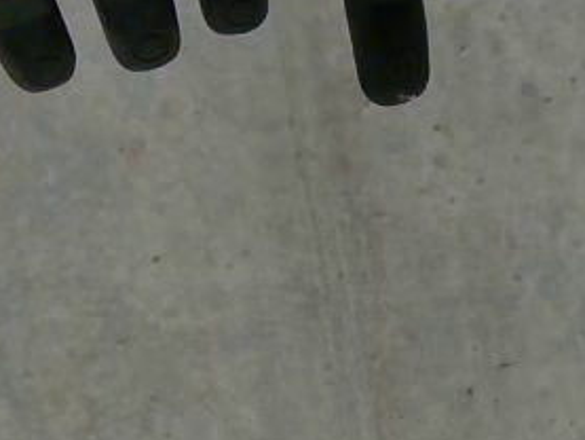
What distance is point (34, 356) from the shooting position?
637 mm

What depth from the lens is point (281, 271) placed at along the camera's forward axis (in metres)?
0.675

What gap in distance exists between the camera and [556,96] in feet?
2.390

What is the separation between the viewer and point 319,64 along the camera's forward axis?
2.256ft

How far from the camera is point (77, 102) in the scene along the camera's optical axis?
25.60 inches

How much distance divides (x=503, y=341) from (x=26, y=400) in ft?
1.286

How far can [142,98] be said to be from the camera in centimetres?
65.9

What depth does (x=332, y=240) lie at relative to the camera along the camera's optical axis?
0.684m

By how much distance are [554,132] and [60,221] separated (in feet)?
1.382

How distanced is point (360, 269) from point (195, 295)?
13.6 cm

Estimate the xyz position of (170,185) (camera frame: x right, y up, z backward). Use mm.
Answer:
(-93, 26, -661)

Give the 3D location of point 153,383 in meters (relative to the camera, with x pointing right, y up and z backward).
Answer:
(-0.107, -0.128, -0.652)

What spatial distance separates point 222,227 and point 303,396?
0.497 ft

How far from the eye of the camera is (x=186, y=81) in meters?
0.667

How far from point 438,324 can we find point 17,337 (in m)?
0.333

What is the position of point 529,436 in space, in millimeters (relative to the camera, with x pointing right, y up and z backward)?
(212, -194, -712)

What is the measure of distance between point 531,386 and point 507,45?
0.987 ft

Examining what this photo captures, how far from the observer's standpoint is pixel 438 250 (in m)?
0.702
